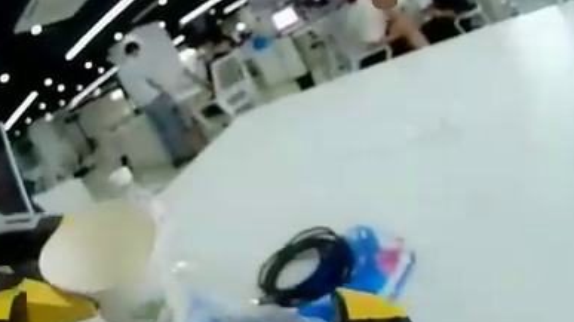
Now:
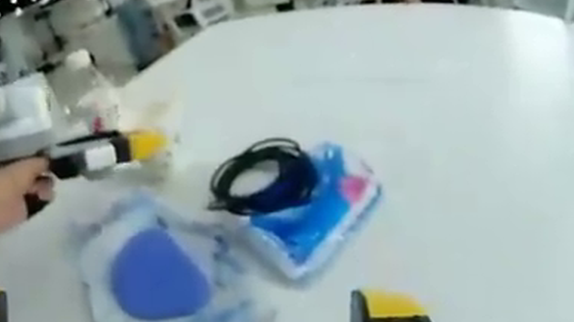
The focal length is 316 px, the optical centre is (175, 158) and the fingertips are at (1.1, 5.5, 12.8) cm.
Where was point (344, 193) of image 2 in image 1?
[381, 267]
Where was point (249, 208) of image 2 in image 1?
[296, 298]
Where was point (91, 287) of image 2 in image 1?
out of view
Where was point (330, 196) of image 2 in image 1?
[367, 273]
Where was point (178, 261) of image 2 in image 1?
out of view
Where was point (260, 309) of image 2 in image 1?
out of view
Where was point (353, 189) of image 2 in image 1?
[389, 261]
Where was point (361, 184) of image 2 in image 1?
[395, 255]
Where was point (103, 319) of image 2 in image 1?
out of view
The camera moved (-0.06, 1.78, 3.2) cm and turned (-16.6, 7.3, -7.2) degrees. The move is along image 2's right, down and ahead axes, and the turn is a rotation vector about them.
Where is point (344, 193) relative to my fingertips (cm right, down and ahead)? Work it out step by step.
In image 1: (381, 267)
Lens distortion: too large to triangulate
Estimated depth ≈ 25.7 cm
Right of the camera ≈ 15.4 cm
Down from the camera ≈ 3.1 cm
From the fingertips = (right, down, depth) − fingertips = (15.4, 3.1, 25.7) − (1.1, 5.5, 12.8) = (14.3, -2.4, 12.9) cm
If I closed now, would that point be between the fingertips? no
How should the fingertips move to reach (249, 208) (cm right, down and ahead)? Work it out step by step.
In image 1: (296, 298)
Lens distortion: too large to triangulate
Estimated depth ≈ 27.4 cm
Right of the camera ≈ 6.6 cm
Down from the camera ≈ 4.4 cm
From the fingertips = (right, down, depth) − fingertips = (6.6, 4.4, 27.4) − (1.1, 5.5, 12.8) = (5.5, -1.1, 14.6) cm
If I closed now, would that point be between the fingertips? no
